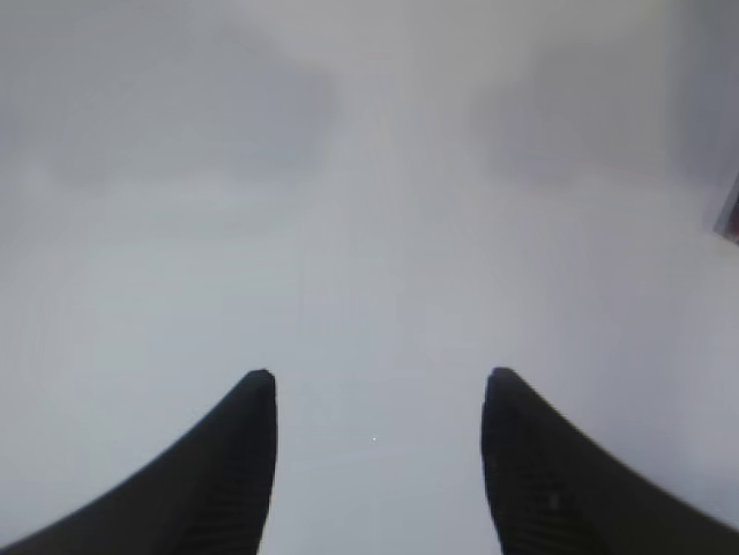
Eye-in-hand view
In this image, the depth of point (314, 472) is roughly 273 millimetres.
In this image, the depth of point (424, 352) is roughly 267 millimetres.
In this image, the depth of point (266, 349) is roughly 261 millimetres.
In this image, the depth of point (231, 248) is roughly 251 millimetres.
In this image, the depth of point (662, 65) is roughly 252 millimetres.
